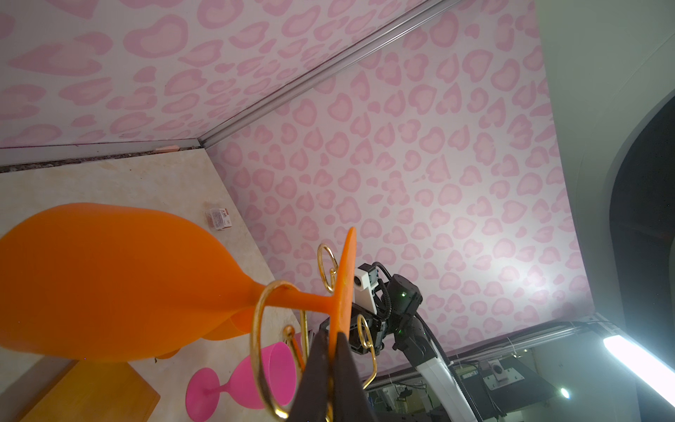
Do you think point (x=381, y=254) or point (x=70, y=383) is closer to the camera?
=> point (x=70, y=383)
Tell me how far into the scene point (x=398, y=260) sits, measured from the camera. Use millimetres. Roughly is fine. Just the number.
=> 814
i need the depth for point (x=552, y=271)
Use millimetres. Roughly is fine. Just the number.
=> 775
Estimate the real-world distance between point (x=469, y=309) and point (x=398, y=260). Use millimetres. Roughly is fine. Just the number.
=> 310
How far does the camera sit from point (x=451, y=154)? Use millimetres. Roughly is fine. Just the number.
=> 701
How far away from the viewer does point (x=608, y=86) sit? Use millimetres. Roughly is fine. Just the number.
=> 1530
Point (x=469, y=309) is how far from the camera? Use millimetres. Roughly is fine. Just the number.
=> 836
